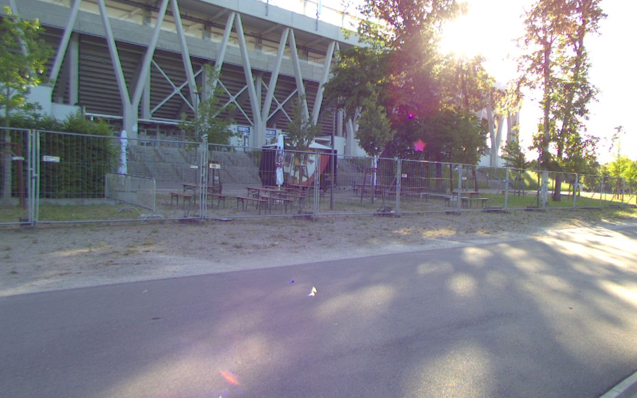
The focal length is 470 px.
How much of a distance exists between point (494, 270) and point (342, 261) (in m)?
2.40

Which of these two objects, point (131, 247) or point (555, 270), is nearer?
point (555, 270)

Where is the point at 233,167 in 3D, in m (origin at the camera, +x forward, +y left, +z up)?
(49.44, 8.80, 3.17)

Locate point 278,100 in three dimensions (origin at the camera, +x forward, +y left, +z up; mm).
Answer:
(78825, 6583, 15842)

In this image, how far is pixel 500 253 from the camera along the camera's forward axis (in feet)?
29.3

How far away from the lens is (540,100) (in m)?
30.3

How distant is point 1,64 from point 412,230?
38.7ft

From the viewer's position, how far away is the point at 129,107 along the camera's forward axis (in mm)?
51366

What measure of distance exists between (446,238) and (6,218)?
10206 millimetres

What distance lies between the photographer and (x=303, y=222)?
1253 centimetres

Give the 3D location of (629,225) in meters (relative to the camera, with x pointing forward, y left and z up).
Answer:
(15.99, -11.14, -0.91)

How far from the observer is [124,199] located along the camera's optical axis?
45.7 ft

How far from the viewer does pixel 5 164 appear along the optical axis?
42.2 ft

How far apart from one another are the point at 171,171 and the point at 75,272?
1558 inches

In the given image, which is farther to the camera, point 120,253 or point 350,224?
point 350,224

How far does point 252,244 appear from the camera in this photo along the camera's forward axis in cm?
888

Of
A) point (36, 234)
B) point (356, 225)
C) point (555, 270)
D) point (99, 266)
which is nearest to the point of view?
point (99, 266)

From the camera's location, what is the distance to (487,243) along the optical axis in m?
10.3

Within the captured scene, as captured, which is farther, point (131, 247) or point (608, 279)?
point (131, 247)

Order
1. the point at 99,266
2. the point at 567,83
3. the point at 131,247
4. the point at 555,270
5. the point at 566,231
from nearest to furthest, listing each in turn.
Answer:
1. the point at 99,266
2. the point at 555,270
3. the point at 131,247
4. the point at 566,231
5. the point at 567,83

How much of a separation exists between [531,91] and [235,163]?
3237cm

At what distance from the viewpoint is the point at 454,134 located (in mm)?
32465

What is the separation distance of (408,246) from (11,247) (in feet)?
22.5
